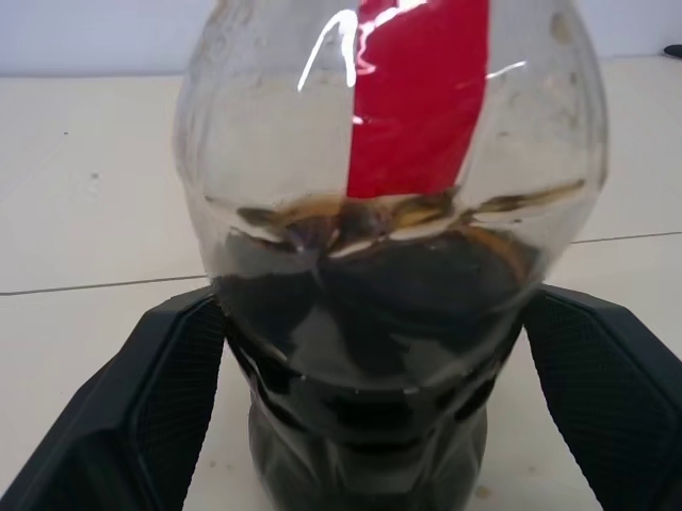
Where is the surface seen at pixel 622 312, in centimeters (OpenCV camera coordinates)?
(6.5, 1.3, 9.6)

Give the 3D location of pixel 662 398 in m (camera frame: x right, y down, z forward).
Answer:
(0.046, 0.021, 0.059)

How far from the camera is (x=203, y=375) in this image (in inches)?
3.10

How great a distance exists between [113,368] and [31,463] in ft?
0.049

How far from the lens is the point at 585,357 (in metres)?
0.074

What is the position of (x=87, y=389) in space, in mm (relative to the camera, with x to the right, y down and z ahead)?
(-39, 20, 63)

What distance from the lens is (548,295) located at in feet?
0.291

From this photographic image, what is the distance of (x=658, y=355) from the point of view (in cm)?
6.6

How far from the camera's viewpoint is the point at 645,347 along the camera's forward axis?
0.067 metres

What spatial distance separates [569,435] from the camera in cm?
7.7

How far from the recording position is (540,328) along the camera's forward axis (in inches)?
3.49

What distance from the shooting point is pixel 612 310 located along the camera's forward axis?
97 mm

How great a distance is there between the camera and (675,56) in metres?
0.522
